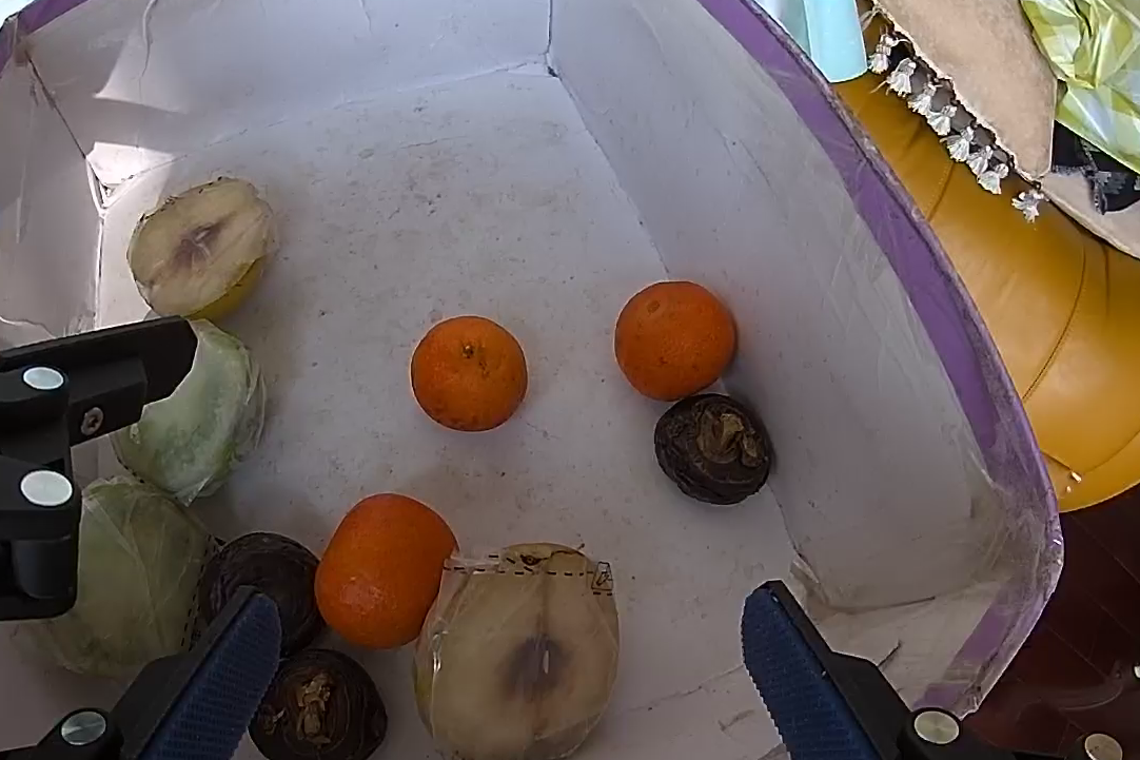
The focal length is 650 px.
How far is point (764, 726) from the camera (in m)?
0.138
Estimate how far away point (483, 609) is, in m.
0.152
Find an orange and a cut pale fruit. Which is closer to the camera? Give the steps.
Orange: at (382, 562), depth ≈ 16.8 cm
Cut pale fruit: at (201, 248), depth ≈ 21.9 cm
Depths: 16.8 < 21.9
Closer to the camera: orange
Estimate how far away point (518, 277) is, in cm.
24.8
